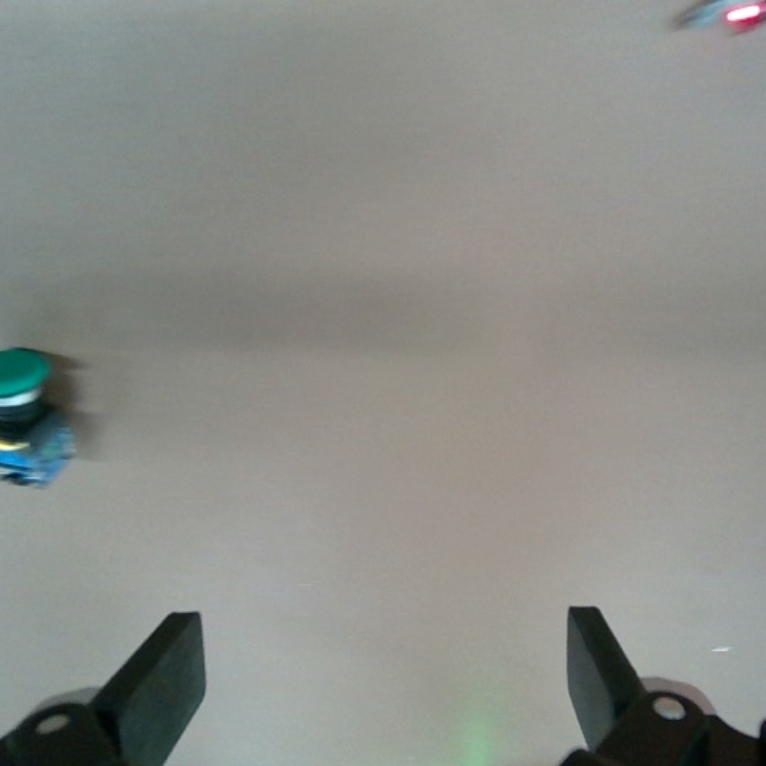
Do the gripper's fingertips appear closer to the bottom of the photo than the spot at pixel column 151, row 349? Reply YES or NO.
YES.
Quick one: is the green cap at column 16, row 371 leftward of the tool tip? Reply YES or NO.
YES
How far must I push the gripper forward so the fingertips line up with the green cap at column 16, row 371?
I'd say 18.0 centimetres.
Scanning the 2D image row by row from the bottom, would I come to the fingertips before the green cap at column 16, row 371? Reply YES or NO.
YES.
